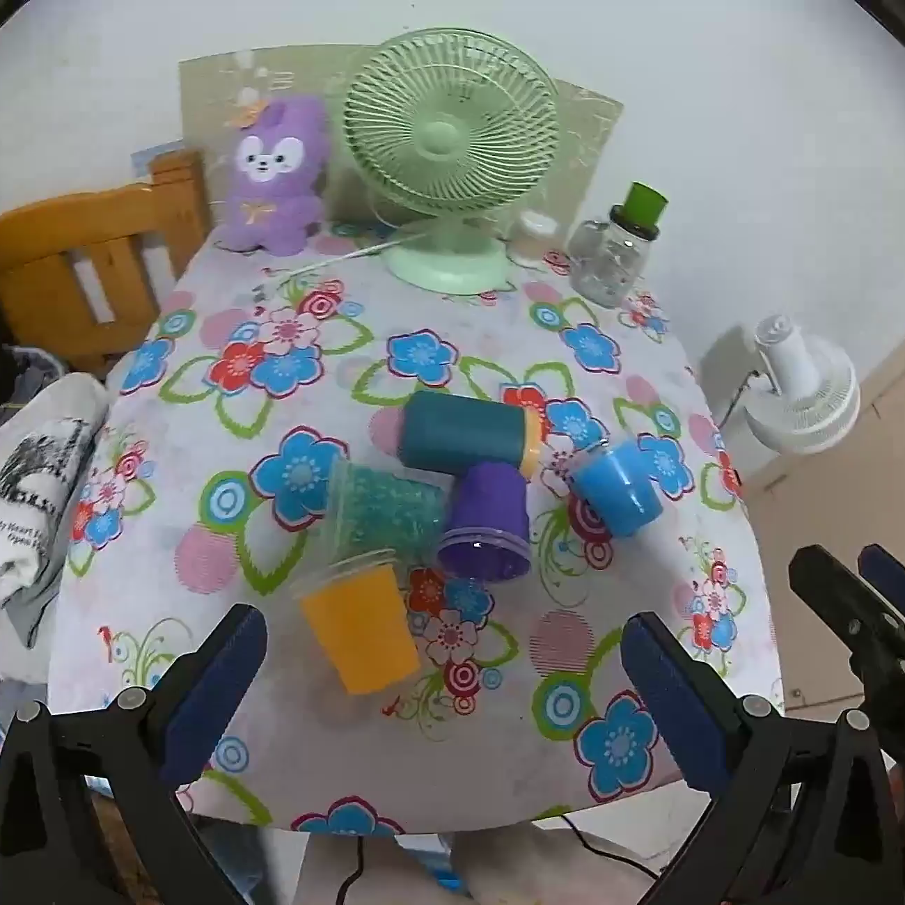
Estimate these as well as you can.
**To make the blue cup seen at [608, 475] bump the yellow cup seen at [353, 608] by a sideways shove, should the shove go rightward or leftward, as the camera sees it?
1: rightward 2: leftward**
2: leftward

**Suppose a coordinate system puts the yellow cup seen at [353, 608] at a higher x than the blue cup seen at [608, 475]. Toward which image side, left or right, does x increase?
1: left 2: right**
1: left

